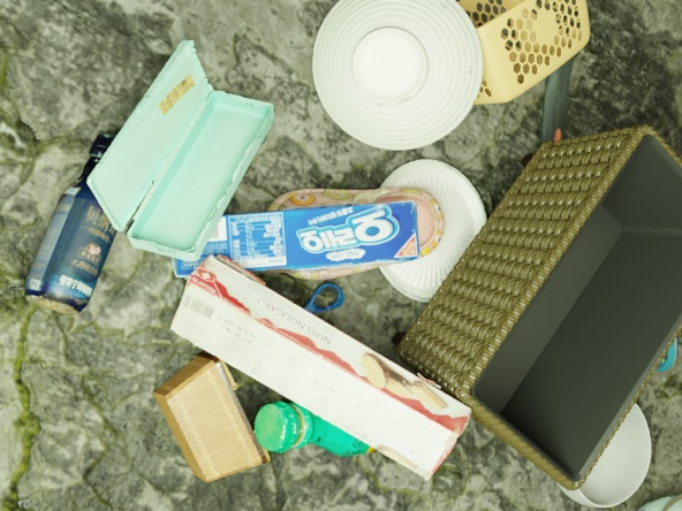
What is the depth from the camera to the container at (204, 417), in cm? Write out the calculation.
Edges: (192, 359), (248, 470)
True size parallel to the image plane ≈ 11.5 cm
Size in the image = √((248 − 192)² + (470 − 359)²) = 124 px
Focal length ≈ 1060 px
Depth = focal length × true size ÷ size in the image = 1060 × 11.5 ÷ 124 = 98.3 cm
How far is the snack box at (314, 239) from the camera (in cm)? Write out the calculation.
Edges: (174, 262), (420, 242)
True size parallel to the image plane ≈ 23.1 cm
Size in the image = √((420 − 174)² + (262 − 242)²) = 247 px
Depth = focal length × true size ÷ size in the image = 1060 × 23.1 ÷ 247 = 99.1 cm
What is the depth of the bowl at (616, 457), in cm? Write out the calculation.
Edges: (644, 414), (572, 500)
True size parallel to the image plane ≈ 13.0 cm
Size in the image = √((644 − 572)² + (500 − 414)²) = 112 px
Depth = focal length × true size ÷ size in the image = 1060 × 13.0 ÷ 112 = 123.0 cm
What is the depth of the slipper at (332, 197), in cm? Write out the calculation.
Edges: (281, 271), (441, 236)
True size parallel to the image plane ≈ 16.5 cm
Size in the image = √((441 − 281)² + (271 − 236)²) = 164 px
Depth = focal length × true size ÷ size in the image = 1060 × 16.5 ÷ 164 = 106.6 cm
